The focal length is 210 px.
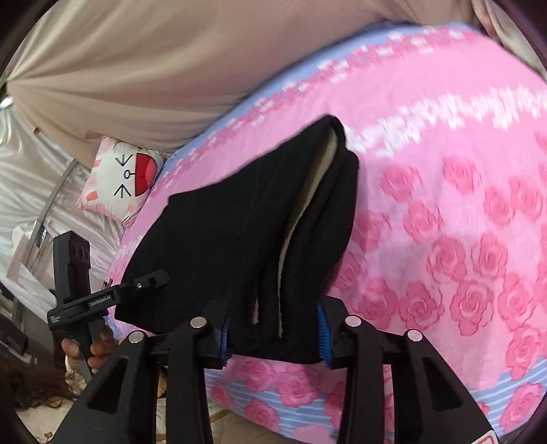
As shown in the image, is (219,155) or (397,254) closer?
(397,254)

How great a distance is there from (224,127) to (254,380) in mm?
612

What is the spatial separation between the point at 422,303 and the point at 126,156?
1.04 m

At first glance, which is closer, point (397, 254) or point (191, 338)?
point (191, 338)

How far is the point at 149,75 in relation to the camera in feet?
1.28

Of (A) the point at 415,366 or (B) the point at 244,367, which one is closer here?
(A) the point at 415,366

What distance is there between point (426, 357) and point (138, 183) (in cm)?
100.0

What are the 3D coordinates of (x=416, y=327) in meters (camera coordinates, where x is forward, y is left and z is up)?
(0.101, -0.089, -0.061)

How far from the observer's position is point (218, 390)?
6.18 inches

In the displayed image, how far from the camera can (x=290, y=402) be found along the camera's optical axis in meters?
0.12

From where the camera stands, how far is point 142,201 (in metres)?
0.81

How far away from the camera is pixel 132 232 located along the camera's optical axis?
0.72 m

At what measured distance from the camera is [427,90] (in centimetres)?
17.3

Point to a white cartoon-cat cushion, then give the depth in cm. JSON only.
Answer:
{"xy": [120, 178], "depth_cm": 71.7}

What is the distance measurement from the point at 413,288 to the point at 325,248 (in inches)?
2.72

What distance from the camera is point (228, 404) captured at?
0.14 metres

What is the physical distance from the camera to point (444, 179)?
129mm

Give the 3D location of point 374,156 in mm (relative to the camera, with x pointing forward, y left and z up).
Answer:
(188, -101, 75)
